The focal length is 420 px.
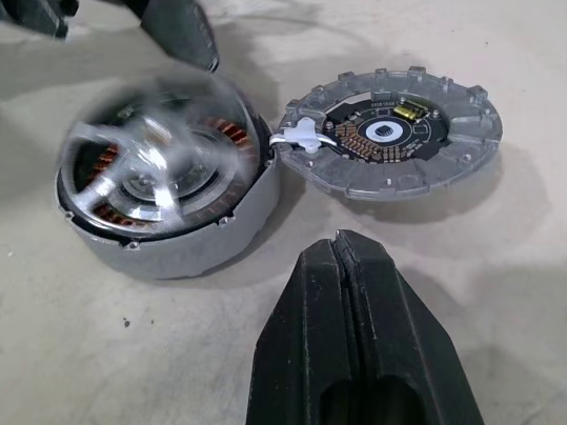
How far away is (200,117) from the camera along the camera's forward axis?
178 mm

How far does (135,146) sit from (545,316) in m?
0.158

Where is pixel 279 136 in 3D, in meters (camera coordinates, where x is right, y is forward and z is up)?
(-0.002, 0.171, 0.031)

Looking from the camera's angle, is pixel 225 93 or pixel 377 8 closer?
pixel 225 93

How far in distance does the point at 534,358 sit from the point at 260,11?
27.8 cm

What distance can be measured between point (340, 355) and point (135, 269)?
0.115 m

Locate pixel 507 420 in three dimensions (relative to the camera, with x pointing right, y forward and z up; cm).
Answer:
(6.6, 11.7, -6.1)

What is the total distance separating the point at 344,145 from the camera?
0.167 m

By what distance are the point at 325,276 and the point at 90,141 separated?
0.134 metres

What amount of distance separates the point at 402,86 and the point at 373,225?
6.6cm

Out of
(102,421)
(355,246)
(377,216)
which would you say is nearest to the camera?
(355,246)

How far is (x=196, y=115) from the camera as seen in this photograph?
178mm

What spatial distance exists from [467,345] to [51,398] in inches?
5.53

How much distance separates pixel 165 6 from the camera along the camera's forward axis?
0.642 feet

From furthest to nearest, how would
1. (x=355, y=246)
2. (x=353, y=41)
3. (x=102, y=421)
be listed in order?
(x=353, y=41), (x=102, y=421), (x=355, y=246)

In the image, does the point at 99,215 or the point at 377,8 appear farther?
the point at 377,8

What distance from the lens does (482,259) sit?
150mm

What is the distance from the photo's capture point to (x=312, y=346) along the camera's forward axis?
61 mm

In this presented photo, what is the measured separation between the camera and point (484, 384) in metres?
0.124

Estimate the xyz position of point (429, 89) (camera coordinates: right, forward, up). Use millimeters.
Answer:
(64, 180, 54)

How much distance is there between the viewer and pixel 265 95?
9.32 inches

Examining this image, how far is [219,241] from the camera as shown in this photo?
151 millimetres

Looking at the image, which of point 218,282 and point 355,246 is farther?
point 218,282
